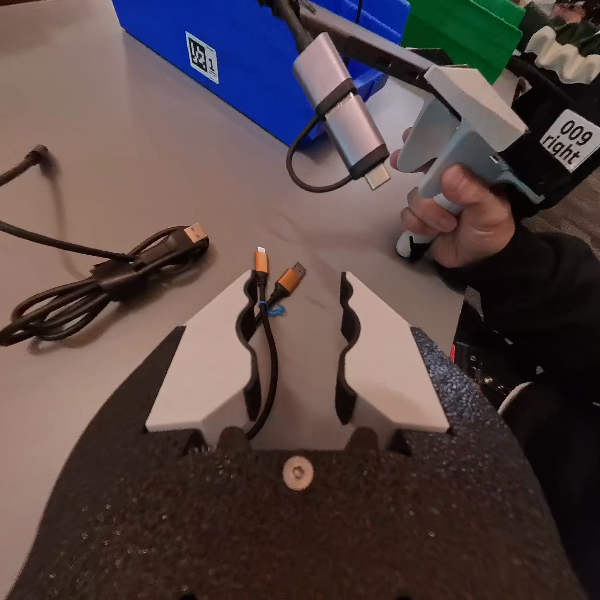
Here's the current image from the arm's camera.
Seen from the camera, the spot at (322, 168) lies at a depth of 11.6 inches.
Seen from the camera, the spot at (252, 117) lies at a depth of 11.5 inches.
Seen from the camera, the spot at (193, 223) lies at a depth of 8.6 inches.
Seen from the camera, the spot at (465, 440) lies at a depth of 2.3 inches.
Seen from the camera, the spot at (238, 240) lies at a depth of 8.8 inches.
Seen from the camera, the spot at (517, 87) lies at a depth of 27.1 inches.
